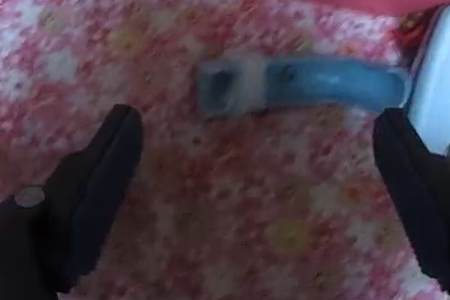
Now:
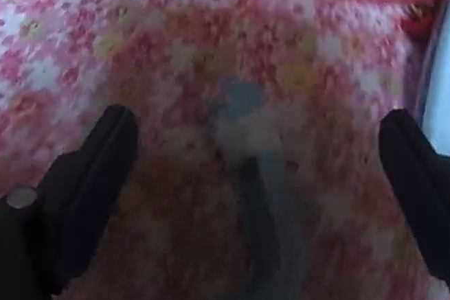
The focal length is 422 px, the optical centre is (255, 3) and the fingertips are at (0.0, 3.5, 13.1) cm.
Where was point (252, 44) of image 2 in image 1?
[255, 46]
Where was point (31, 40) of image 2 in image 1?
[48, 33]
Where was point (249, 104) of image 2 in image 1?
[250, 101]
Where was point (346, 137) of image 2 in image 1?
[336, 136]
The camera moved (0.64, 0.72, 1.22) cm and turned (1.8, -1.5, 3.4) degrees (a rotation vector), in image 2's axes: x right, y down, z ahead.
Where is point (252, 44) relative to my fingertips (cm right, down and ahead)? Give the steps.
Same point in image 1: (255, 46)
Lens distortion: small
With the camera's turn undone = (255, 46) rotated by (-1.8, 1.5, -3.4) degrees = (269, 59)
Parallax in x = 269 − 252 = 17 px
Pixels from centre = 269 − 255 = 14 px
Depth = (focal length × move right − pixels from centre × move ahead) ÷ parallax = (422 × 0.64 − 14 × 1.22) ÷ 17 = (270.08 − 17.08) ÷ 17 = 253 ÷ 17 = 14.9 cm
Right of the camera = (x − centre x) × depth ÷ focal length = (252 − 255) × 14.9 ÷ 422 = -0.1 cm
Down from the camera = (y − centre y) × depth ÷ focal length = (44 − 3) × 14.9 ÷ 422 = 1.4 cm
From the fingertips = (right, down, depth) − fingertips = (-0.1, 1.4, 14.9) − (0.0, 3.5, 13.1) = (-0.1, -2.1, 1.8) cm
Would closing now pinch that exact spot? no
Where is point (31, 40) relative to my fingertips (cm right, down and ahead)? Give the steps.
Same point in image 1: (48, 33)
Lens distortion: too large to triangulate
Estimated depth ≈ 13.7 cm
Right of the camera ≈ -8.1 cm
Down from the camera ≈ 1.3 cm
From the fingertips = (right, down, depth) − fingertips = (-8.1, 1.3, 13.7) − (0.0, 3.5, 13.1) = (-8.1, -2.2, 0.6) cm
Would closing now pinch that exact spot? no
